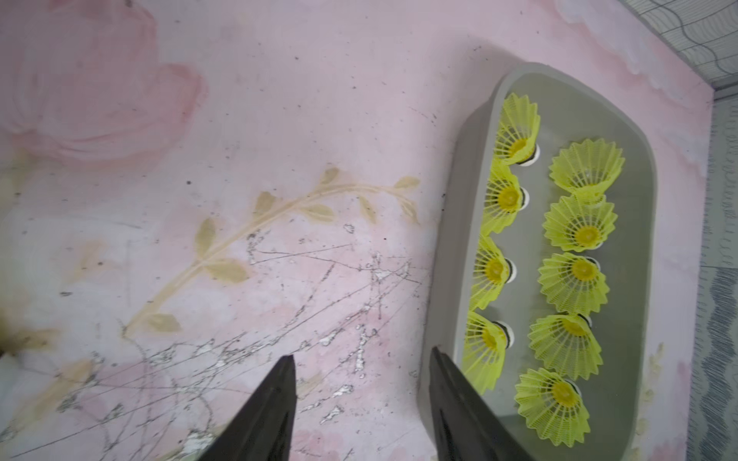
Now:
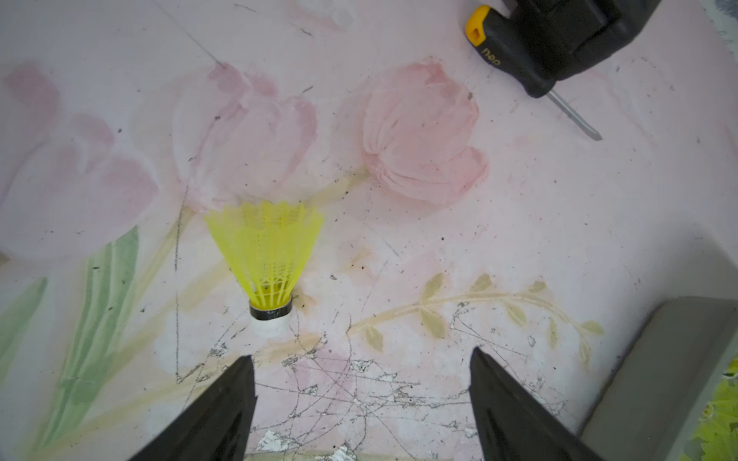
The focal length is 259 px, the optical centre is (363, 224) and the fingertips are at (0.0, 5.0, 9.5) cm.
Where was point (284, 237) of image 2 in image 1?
out of view
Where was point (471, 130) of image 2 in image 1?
[154, 44]
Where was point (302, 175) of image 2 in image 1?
out of view
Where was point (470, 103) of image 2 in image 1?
[133, 11]
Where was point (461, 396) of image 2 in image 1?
[299, 317]
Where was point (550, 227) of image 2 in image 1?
[315, 109]
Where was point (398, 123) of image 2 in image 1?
[41, 78]
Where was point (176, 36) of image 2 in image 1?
out of view
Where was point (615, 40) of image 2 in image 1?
out of view
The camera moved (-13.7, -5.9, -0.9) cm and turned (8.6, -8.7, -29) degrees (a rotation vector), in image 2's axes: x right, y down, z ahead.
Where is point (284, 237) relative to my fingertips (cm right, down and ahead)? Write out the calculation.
Same point in image 1: out of view, so can't triangulate
Depth ≈ 18.0 cm
Right of the camera = (x − centre x) × depth / focal length = (284 − 363) × 18.0 / 259 = -5.5 cm
Down from the camera = (y − centre y) × depth / focal length = (237 − 224) × 18.0 / 259 = 0.9 cm
Offset = (right, down, depth) − fingertips = (-5.5, 0.9, 18.0) − (0.0, 5.0, 9.5) = (-5.5, -4.1, 8.5) cm
Between the fingers? no
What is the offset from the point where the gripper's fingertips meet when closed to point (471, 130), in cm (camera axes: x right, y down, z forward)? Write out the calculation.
Same point in image 1: (154, 44)
Lens distortion: small
Without the rotation = (154, 44) rotated by (-8.6, 8.7, 29) degrees = (309, 51)
Parallax in x = 309 − 471 = -162 px
Pixels from centre = 309 − 363 = -54 px
Depth = (focal length × move right − pixels from centre × move ahead) / parallax = (259 × (-13.7) − (-54) × (-0.9)) / (-162) = (-3548.3 − 48.6) / (-162) = -3596.9 / (-162) = 22.2 cm
Right of the camera ≈ 9.3 cm
Down from the camera ≈ -7.6 cm
Offset = (right, down, depth) − fingertips = (9.3, -7.6, 22.2) − (0.0, 5.0, 9.5) = (9.3, -12.6, 12.7) cm
Between the fingers? no
